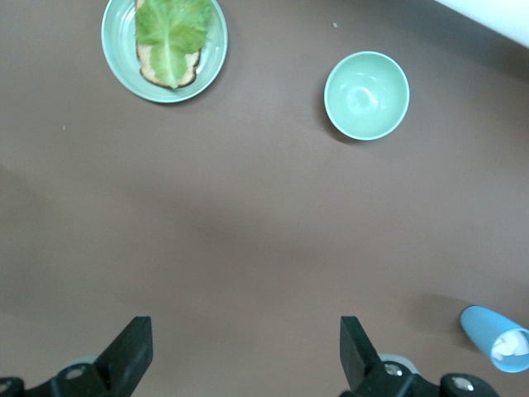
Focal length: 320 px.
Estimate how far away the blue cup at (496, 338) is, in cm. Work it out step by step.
Actual size ≈ 7.5 cm
Endpoints: (487, 355), (508, 318)
Size in pixels = √((508 - 487)² + (355 - 318)²) = 43 px
Distance = focal length · actual size / size in pixels = 320 · 7.5 / 43 = 55.8 cm
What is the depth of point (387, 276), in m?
0.60
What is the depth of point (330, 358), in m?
0.63
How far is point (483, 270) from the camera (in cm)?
60.1
